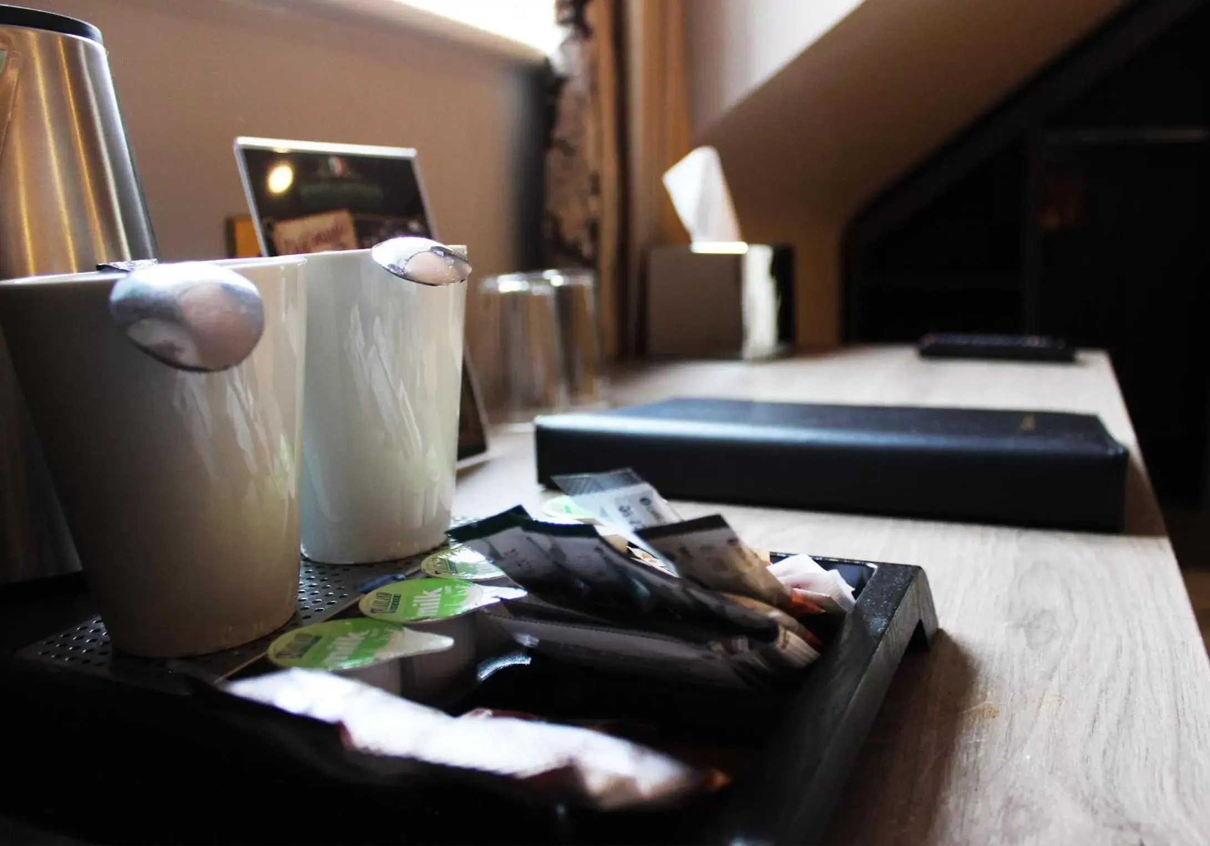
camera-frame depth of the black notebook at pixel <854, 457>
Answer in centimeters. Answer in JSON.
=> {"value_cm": 82.1}
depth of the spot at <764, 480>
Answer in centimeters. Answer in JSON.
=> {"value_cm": 83.9}
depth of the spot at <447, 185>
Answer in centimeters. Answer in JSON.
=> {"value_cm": 115.2}
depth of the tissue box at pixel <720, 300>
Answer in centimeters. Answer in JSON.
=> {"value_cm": 131.4}
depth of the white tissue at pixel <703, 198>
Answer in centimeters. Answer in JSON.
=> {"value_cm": 130.8}
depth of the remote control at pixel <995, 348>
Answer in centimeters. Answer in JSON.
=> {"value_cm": 128.2}
